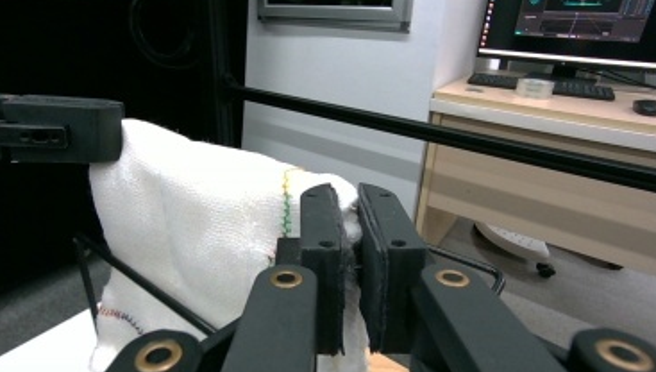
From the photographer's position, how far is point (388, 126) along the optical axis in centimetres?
105.8

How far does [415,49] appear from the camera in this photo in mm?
1249

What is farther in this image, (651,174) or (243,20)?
(243,20)

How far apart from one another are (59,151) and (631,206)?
4.427ft

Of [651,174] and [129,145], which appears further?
[651,174]

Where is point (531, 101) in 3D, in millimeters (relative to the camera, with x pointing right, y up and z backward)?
(613, 256, -1198)

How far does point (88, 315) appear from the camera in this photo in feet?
1.600

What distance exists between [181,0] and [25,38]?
1.613 ft

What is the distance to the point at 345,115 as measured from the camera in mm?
1123

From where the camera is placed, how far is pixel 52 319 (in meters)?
1.252

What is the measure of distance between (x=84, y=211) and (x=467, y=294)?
1.659m

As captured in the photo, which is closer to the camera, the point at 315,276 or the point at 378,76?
the point at 315,276

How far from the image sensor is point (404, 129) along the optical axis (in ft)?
3.393

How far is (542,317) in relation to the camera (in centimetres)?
140.7

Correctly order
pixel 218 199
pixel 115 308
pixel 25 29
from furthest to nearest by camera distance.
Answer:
pixel 25 29, pixel 115 308, pixel 218 199

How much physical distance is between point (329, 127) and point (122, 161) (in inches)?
55.18

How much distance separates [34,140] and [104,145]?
0.024 m

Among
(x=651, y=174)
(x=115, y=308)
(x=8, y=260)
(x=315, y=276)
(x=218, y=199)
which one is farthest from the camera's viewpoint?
(x=8, y=260)

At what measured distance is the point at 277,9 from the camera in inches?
57.16

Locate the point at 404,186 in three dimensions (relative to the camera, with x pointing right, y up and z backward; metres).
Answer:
(0.280, -0.004, -1.441)

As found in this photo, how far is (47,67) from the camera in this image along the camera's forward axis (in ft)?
3.588

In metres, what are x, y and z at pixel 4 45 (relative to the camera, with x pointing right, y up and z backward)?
(-0.866, 0.376, -0.998)

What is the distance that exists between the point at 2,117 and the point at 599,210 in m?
1.366
